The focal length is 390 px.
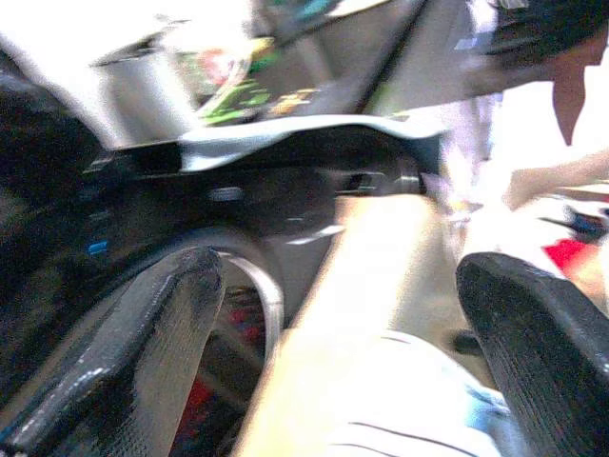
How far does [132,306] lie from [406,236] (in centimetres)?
25.8

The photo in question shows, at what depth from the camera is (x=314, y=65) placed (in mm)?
1008

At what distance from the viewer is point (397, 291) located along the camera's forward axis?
10.35 inches

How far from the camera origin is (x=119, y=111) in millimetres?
971

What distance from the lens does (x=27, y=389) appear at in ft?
1.551

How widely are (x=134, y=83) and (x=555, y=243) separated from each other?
3.080ft

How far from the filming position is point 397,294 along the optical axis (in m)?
0.261

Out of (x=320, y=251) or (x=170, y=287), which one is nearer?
(x=170, y=287)

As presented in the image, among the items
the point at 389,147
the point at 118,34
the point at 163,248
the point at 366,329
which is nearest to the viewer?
the point at 366,329

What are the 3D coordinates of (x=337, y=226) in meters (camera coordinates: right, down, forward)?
(0.027, -0.002, 0.355)

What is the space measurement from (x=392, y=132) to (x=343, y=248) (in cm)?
10.7

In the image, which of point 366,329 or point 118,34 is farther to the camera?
point 118,34

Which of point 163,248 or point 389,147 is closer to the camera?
point 389,147

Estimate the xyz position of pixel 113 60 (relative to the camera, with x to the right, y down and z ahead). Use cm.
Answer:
(-44.9, -38.8, 88.1)

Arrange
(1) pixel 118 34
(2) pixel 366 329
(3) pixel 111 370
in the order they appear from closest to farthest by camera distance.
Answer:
(3) pixel 111 370 → (2) pixel 366 329 → (1) pixel 118 34

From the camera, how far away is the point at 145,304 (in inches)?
2.67

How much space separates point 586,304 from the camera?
0.068 meters

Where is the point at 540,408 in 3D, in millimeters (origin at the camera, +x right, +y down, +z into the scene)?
(43, 33, 69)

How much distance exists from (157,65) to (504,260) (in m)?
0.989

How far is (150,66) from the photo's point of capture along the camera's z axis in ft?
2.927

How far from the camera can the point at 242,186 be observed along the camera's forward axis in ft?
1.491

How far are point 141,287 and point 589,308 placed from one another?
3.24 inches

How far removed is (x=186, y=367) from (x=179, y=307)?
15mm
